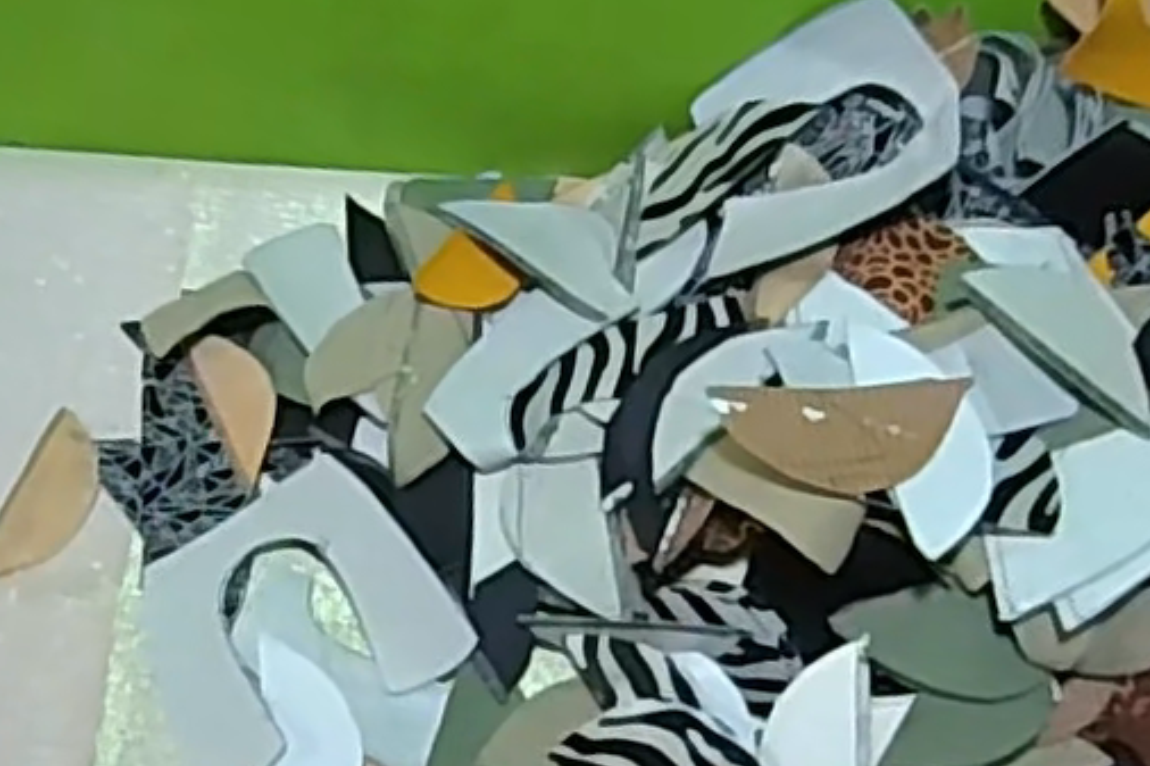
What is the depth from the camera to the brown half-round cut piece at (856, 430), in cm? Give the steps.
Edge pixels: (715, 399), (967, 388)
Physical size across the line of sight ~ 10.8 cm
Size in pixels = sqrt((967 - 715)**2 + (399 - 388)**2) = 252 px
Focal length ~ 1420 px
Distance from the camera = focal length * physical size / size in pixels = 1420 * 10.8 / 252 = 60.9 cm
